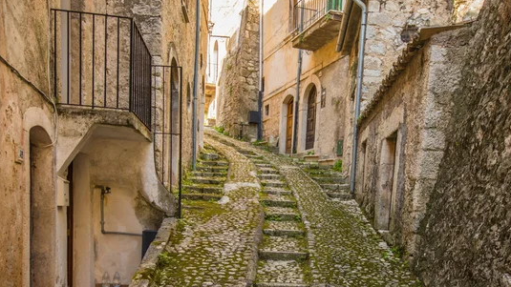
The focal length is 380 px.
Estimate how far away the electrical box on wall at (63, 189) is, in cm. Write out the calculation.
Opposite edges: (61, 177), (61, 207)
Actual size: about 36.4 cm
Size in pixels = 207 - 177 = 30 px
Distance = focal length * actual size / size in pixels = 380 * 36.4 / 30 = 461.1 cm
